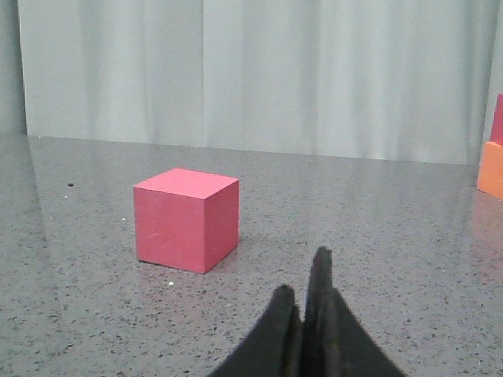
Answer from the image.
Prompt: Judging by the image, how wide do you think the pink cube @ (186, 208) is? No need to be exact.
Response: 8 cm

